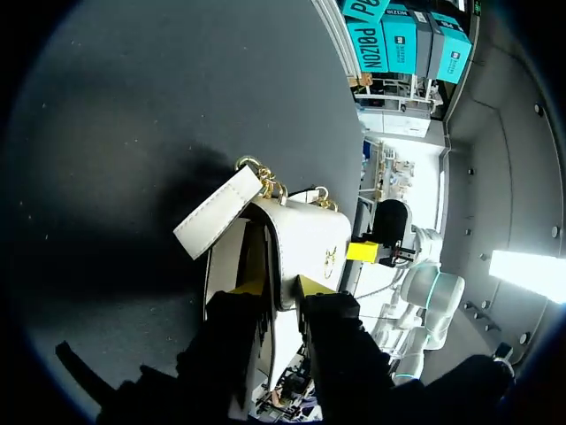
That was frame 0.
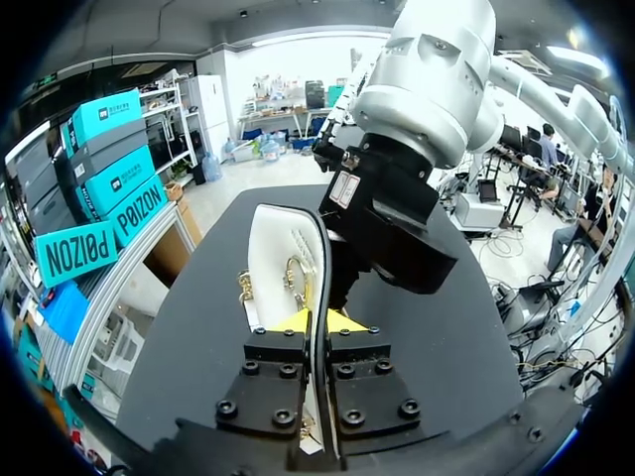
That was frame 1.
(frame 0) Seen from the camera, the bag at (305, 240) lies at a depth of 13.0 centimeters.
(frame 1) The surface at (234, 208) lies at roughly 66.6 centimeters from the camera.
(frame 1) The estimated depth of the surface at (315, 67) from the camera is 348.7 centimeters.
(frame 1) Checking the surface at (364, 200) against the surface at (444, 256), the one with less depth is the surface at (444, 256).
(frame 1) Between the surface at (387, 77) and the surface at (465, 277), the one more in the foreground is the surface at (387, 77).
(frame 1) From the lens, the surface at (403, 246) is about 11.0 centimeters away.
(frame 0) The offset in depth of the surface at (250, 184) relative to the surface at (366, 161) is -432.5 centimeters.
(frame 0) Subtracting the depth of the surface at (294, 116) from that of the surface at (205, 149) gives -8.6 centimeters.
